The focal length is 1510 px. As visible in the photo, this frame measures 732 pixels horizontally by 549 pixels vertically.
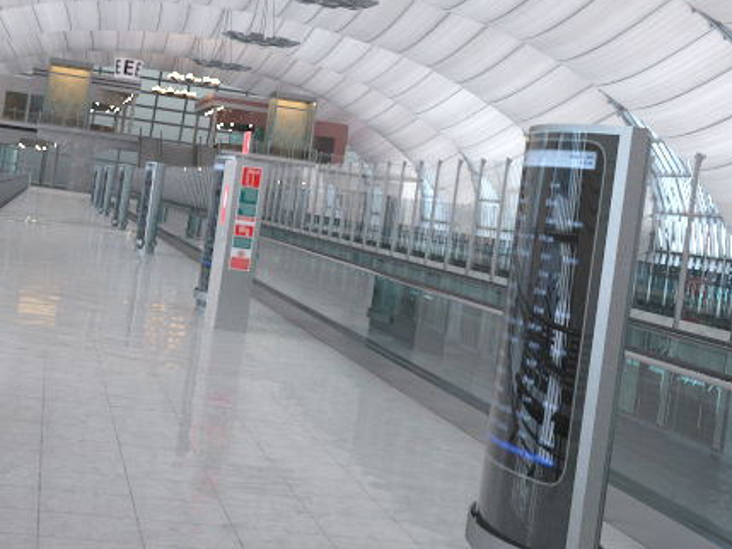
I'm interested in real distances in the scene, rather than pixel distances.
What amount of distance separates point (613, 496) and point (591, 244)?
2.67 metres

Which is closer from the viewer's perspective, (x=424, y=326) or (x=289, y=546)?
(x=289, y=546)

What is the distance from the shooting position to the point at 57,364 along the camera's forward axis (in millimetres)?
11421

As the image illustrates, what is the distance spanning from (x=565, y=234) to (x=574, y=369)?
51 cm

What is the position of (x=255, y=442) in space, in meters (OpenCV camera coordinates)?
(-0.65, 0.99, 9.02)

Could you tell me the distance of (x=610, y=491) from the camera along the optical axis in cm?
799

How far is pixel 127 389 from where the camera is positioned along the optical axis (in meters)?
10.5

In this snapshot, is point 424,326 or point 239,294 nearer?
point 424,326

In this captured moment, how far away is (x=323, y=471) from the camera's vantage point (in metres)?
8.36

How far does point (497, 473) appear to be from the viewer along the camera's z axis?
6.06 metres

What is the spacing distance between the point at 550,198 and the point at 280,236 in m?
23.3

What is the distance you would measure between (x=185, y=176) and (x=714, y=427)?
48454 millimetres

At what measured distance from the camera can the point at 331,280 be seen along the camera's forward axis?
660 inches

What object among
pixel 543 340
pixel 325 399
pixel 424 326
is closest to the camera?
pixel 543 340

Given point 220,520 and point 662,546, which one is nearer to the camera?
point 220,520

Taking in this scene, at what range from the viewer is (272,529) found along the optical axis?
6.73 metres

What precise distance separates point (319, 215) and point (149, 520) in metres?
20.2

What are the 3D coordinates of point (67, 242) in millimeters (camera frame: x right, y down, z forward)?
(-6102, -656, 31024)

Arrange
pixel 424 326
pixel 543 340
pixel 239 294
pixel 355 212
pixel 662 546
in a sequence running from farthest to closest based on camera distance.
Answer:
pixel 355 212 → pixel 239 294 → pixel 424 326 → pixel 662 546 → pixel 543 340

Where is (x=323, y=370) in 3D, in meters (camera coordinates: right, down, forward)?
(-0.37, 0.84, 13.42)

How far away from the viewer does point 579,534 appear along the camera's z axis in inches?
220

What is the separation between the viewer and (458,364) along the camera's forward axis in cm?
1145

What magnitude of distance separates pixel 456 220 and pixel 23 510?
1170cm
